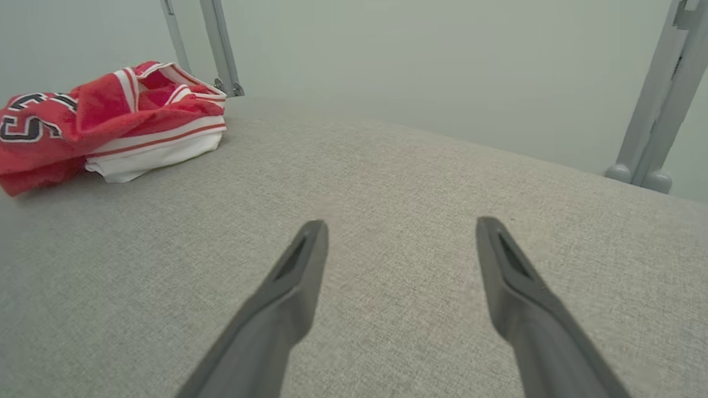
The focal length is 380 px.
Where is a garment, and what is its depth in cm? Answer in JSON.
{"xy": [99, 126], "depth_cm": 30.2}
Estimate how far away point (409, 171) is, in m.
0.362
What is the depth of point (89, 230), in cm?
29.9
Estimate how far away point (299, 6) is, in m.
0.845
